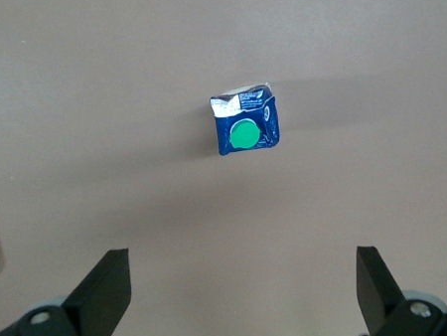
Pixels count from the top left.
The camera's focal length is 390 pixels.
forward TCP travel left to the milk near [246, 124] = 0.27 m
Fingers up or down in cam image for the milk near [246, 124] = Up
